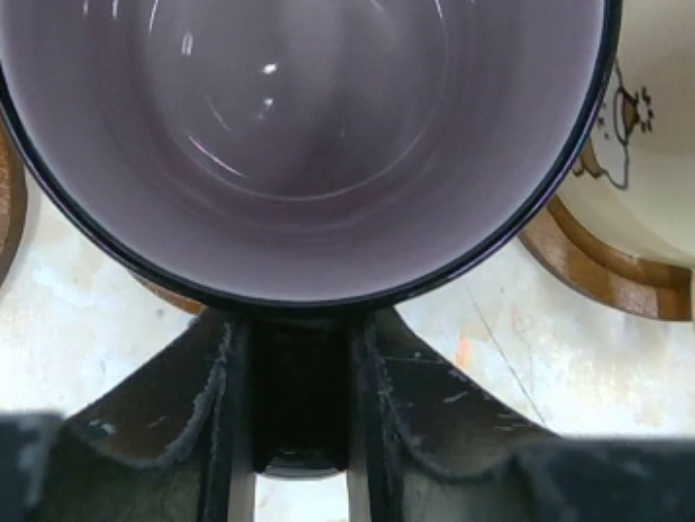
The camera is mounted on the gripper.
- viewer distance to the spot at pixel 2,156: 21.0 centimetres
- viewer distance to the spot at pixel 261,123: 14.3 centimetres
- viewer distance to the spot at pixel 269,90: 14.3 centimetres
- viewer distance to the spot at pixel 450,59: 13.7 centimetres
- viewer distance to the spot at pixel 680,125: 13.9 centimetres
- viewer distance to the spot at pixel 483,334: 23.0 centimetres
